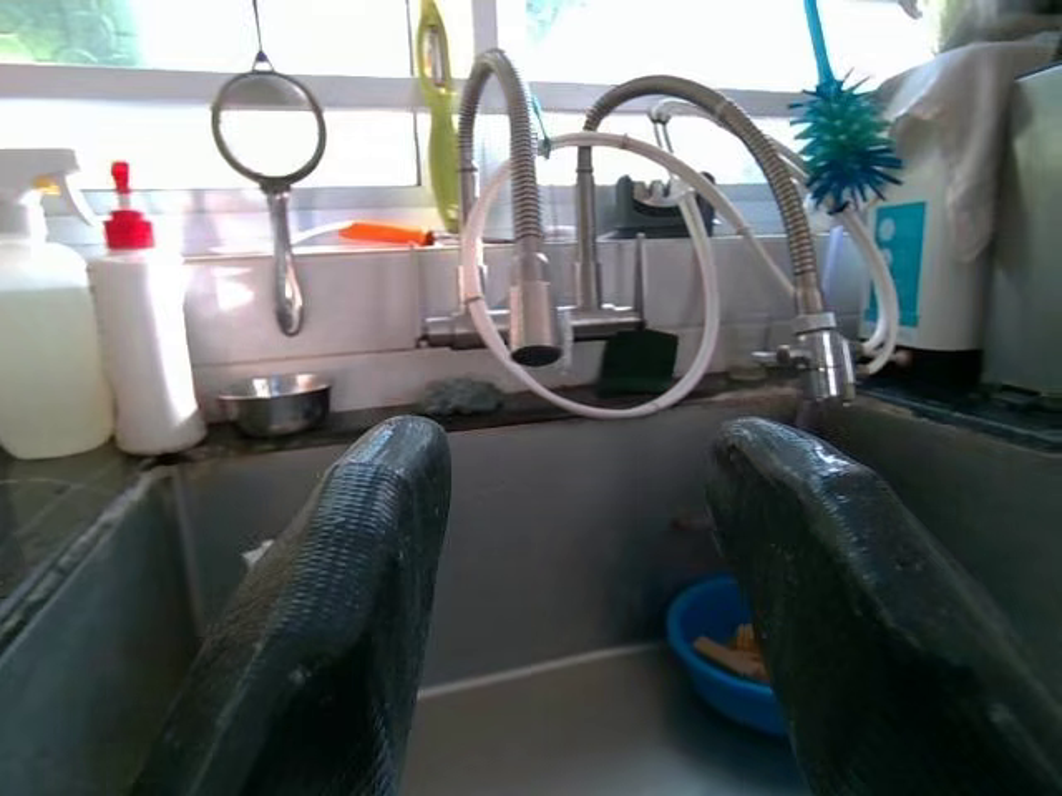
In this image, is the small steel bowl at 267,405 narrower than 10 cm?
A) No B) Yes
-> B
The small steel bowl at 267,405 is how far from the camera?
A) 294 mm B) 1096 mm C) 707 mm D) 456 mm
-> D
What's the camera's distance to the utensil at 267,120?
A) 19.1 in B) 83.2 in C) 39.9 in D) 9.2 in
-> A
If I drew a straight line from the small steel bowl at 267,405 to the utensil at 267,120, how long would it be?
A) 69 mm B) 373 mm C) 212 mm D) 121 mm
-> C
